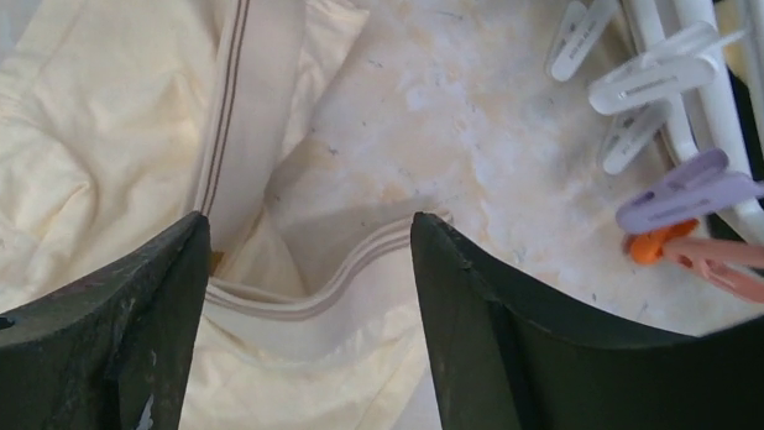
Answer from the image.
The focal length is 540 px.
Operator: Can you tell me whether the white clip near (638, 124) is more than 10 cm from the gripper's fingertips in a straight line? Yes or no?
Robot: Yes
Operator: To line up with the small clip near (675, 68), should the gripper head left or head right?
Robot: right
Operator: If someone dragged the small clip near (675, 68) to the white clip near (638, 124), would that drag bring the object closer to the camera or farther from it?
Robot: farther
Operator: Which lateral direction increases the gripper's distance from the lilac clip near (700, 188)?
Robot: left
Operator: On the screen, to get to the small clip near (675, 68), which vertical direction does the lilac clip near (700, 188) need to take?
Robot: up
